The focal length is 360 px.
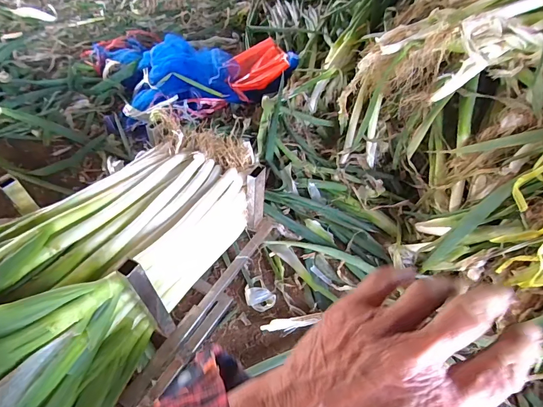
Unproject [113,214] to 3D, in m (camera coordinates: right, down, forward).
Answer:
(-0.266, 0.018, 0.601)

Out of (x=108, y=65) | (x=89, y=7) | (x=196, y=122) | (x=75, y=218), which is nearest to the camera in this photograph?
(x=75, y=218)

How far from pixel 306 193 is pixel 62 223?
26.86 inches

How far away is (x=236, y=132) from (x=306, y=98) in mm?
258

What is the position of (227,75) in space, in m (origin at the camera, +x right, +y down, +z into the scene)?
(-0.164, -0.474, 1.316)

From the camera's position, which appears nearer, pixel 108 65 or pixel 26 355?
pixel 26 355

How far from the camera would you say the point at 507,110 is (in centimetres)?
76.1

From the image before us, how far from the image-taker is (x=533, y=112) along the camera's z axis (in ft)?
2.371

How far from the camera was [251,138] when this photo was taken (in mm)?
1155

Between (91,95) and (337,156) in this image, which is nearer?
(337,156)

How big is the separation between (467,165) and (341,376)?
0.809 meters

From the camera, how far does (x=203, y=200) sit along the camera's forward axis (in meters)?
0.675

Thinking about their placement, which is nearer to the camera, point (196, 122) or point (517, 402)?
point (517, 402)

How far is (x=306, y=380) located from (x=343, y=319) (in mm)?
39

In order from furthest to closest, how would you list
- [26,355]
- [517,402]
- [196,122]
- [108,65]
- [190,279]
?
[108,65], [196,122], [517,402], [190,279], [26,355]

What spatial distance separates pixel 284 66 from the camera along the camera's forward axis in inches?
49.15

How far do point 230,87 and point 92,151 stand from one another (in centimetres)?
50.9

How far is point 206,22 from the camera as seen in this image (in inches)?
64.99

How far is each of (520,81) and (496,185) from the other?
0.222 metres

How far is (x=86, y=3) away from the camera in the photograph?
1.600 m

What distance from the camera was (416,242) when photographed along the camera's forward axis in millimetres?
964

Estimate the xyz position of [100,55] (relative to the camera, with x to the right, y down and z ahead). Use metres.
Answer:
(-0.664, -0.574, 1.382)

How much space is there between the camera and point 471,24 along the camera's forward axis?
0.711m
